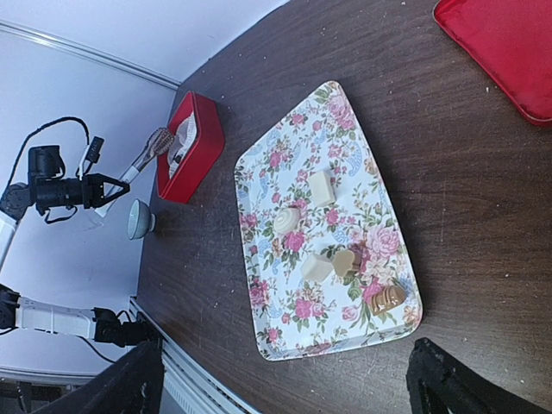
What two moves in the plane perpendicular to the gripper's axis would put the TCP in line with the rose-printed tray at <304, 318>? 2.4 cm right, 15.1 cm down.
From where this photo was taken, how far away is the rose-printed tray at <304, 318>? 30.7 cm.
